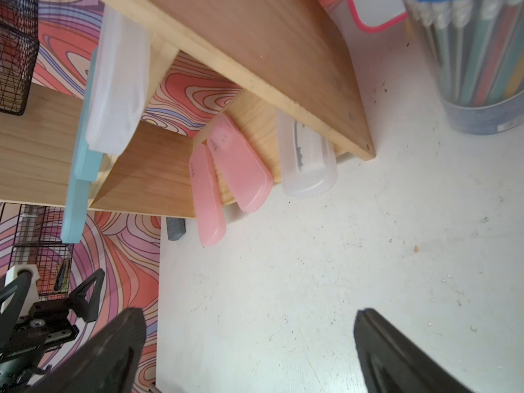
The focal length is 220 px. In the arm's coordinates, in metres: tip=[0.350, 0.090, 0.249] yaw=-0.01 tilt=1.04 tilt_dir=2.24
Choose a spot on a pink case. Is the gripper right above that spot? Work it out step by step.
Pink case: at (247, 175)
Spot straight below the gripper: (408, 285)
Offset right in the picture ≈ -0.188 m
Offset up in the picture ≈ 0.154 m
Picture right, in the arm's axes = (cos(yaw), sin(yaw)) = (cos(-0.01), sin(-0.01)) = (1.000, -0.010)
Picture up, in the arm's axes = (-sin(yaw), cos(yaw)) = (0.010, 1.000)
Move = offset right × picture right + offset up × picture up = -0.188 × (1.000, -0.010) + 0.154 × (0.010, 1.000) = (-0.186, 0.156) m
New position = tip + move = (0.350, 0.090) + (-0.186, 0.156) = (0.164, 0.246) m
Distance to move = √((-0.186)² + 0.156²) = 0.243 m
Lined up (within 0.02 m)? 0.243 ≥ 0.02, so no
